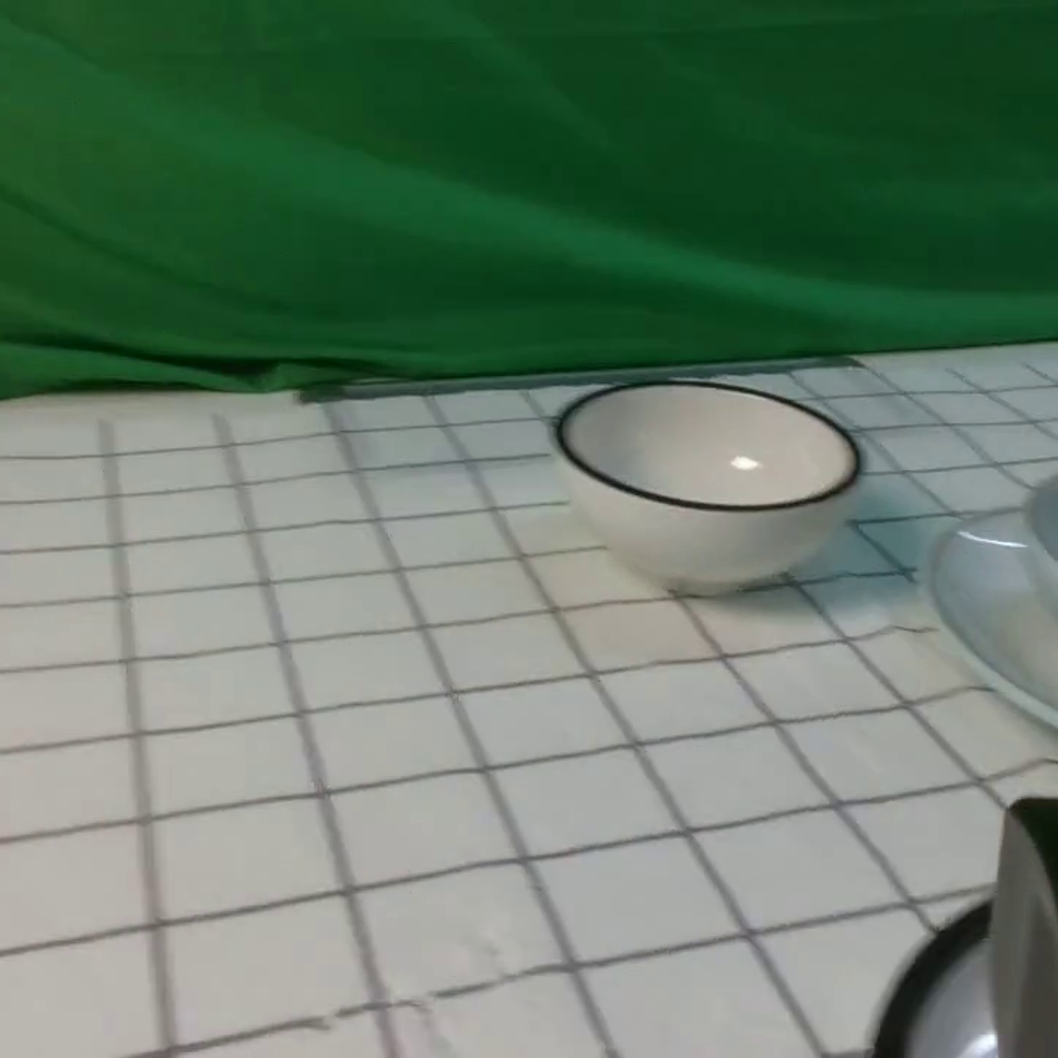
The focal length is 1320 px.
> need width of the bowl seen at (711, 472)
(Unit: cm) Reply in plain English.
Approximately 9.8 centimetres.
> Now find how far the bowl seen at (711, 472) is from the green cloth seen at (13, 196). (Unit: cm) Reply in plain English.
I'd say 31.7 centimetres.
